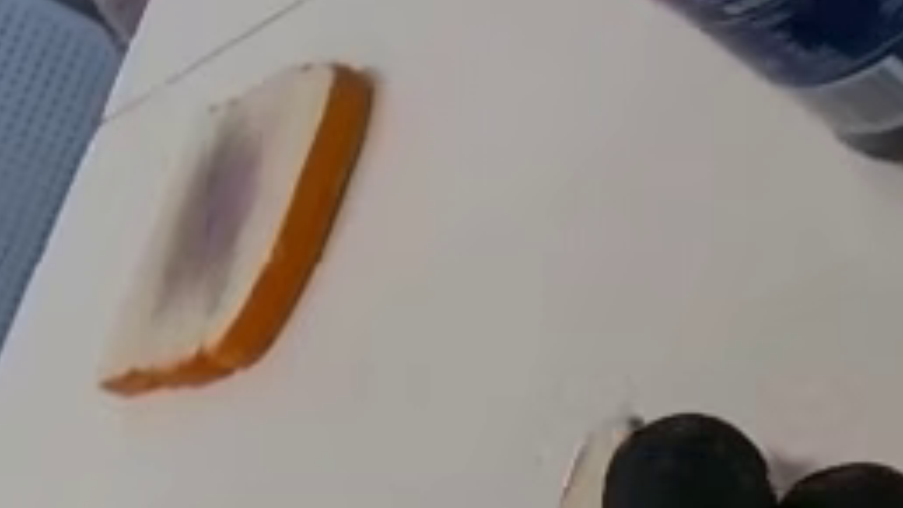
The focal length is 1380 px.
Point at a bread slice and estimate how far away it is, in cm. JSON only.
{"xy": [243, 229], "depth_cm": 42.2}
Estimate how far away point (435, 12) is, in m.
0.40
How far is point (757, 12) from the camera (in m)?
0.18
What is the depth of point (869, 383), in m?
0.20
